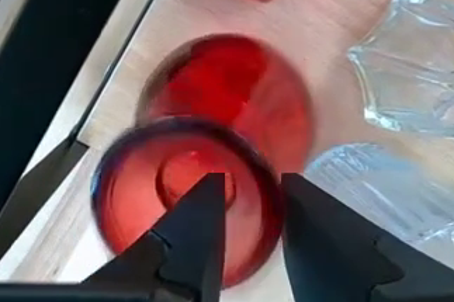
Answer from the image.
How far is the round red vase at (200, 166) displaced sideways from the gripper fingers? 1.4cm to the left, roughly.
